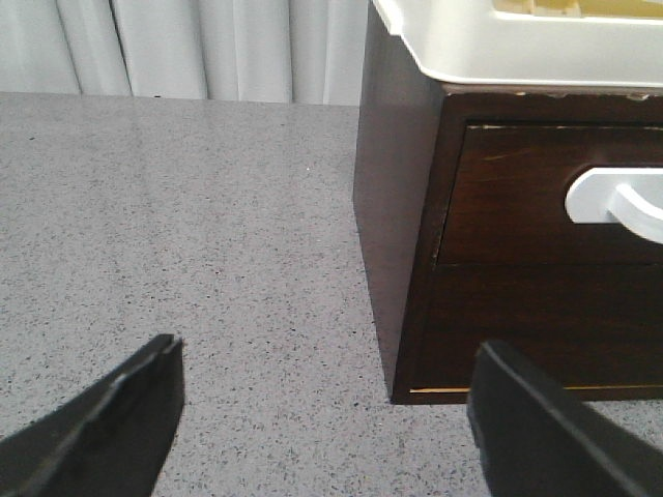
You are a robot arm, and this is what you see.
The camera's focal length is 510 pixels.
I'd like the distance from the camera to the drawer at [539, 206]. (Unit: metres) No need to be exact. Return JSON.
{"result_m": 0.25}
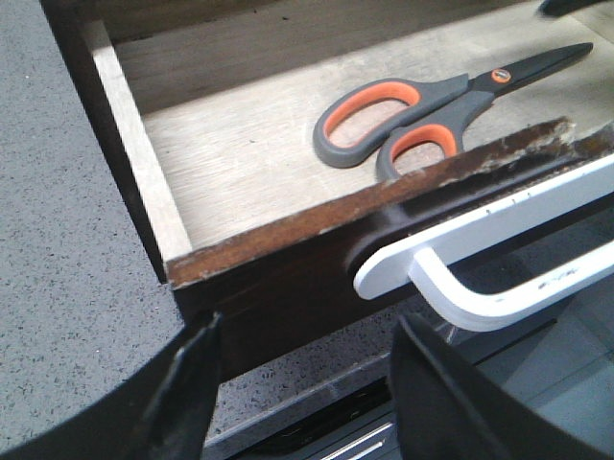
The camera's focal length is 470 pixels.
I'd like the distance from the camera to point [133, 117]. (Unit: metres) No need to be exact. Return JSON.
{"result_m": 0.18}
